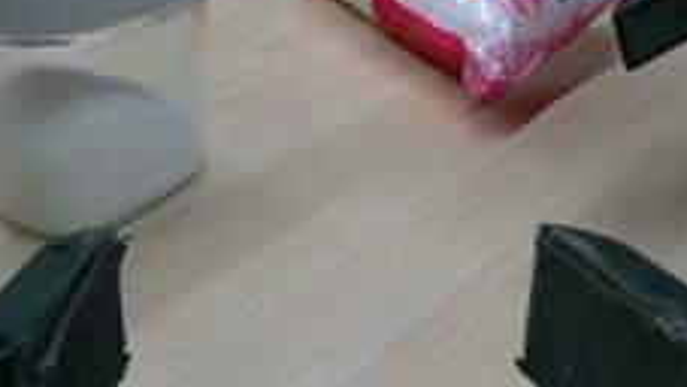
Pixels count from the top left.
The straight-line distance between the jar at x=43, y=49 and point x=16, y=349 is 11 cm.
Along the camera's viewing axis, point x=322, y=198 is 23 cm out.
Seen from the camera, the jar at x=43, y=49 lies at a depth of 15 cm.
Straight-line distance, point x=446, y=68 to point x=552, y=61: 7 cm.
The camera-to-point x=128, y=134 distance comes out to 18 cm.
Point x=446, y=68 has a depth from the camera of 30 cm.
